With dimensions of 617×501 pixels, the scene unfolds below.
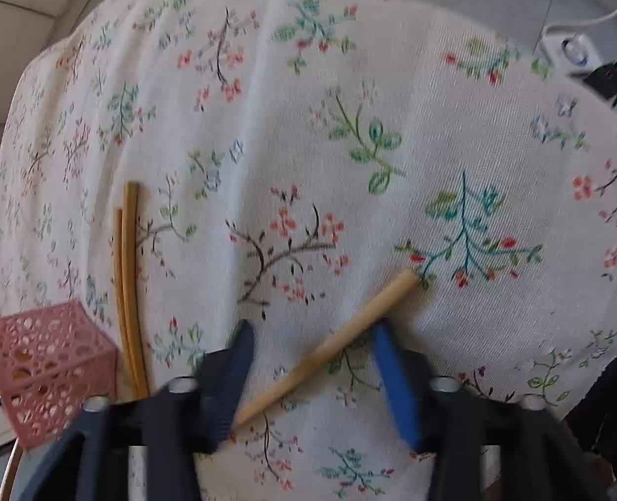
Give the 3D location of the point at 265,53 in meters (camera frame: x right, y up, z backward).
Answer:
(-0.020, 0.092, -0.119)

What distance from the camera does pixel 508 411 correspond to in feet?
0.206

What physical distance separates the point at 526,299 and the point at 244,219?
12.4 centimetres

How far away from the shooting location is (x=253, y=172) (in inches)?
5.07

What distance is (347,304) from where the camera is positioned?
122 millimetres

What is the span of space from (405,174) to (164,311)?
0.142 meters

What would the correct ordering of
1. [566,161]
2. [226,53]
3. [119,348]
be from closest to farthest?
1. [566,161]
2. [226,53]
3. [119,348]

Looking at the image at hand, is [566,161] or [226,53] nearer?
[566,161]

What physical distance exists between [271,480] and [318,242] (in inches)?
5.96

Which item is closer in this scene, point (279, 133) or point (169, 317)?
point (279, 133)

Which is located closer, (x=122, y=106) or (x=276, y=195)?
(x=276, y=195)

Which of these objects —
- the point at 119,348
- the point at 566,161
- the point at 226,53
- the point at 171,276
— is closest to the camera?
the point at 566,161

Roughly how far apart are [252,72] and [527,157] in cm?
12.4

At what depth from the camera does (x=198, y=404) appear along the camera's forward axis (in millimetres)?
73

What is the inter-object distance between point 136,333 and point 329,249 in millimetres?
134

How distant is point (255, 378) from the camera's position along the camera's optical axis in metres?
0.142

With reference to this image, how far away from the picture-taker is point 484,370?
104 millimetres

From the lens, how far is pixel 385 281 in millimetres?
116

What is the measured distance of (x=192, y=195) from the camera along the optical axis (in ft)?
0.461

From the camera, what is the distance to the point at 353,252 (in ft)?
0.390

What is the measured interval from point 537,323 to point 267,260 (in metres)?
0.119

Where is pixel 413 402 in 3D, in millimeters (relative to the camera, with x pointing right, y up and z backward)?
(27, -40, -69)

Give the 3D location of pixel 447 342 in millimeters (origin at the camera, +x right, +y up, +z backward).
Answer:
(56, -37, -109)
